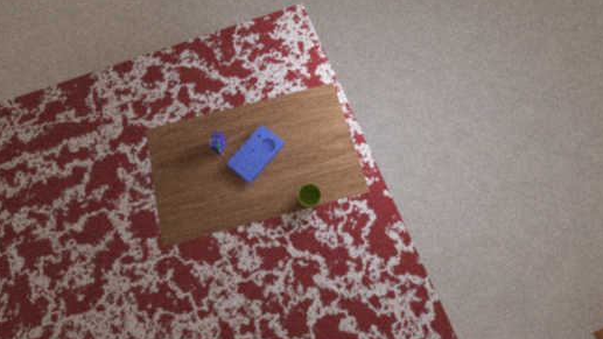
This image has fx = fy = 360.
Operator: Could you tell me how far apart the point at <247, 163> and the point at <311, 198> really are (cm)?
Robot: 20.0cm.
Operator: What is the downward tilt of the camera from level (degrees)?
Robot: 76°.
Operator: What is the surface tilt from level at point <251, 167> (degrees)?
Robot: 1°.
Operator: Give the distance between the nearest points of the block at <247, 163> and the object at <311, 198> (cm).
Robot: 12.1cm.
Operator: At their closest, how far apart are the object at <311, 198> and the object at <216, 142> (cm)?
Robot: 24.4cm.
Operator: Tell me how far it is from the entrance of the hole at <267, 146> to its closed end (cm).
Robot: 1.0cm.
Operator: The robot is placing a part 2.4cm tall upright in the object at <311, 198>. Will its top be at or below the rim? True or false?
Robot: True.
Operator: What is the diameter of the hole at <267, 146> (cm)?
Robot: 4.2cm.
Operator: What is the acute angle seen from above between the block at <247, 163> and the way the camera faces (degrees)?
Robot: 41°.
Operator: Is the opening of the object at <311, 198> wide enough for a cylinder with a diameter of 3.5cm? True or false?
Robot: True.
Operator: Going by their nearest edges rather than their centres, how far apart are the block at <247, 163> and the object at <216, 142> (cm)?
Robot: 3.3cm.
